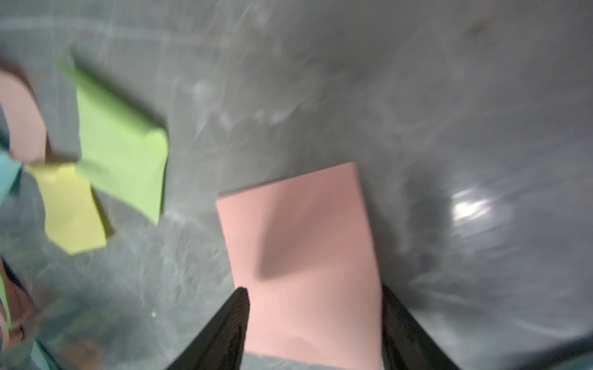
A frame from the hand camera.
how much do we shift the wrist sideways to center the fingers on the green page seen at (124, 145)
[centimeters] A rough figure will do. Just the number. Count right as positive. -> -11
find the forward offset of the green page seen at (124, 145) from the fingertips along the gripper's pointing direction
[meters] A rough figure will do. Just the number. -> 0.06
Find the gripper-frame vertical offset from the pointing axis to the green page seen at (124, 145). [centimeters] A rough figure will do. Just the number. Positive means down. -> -5
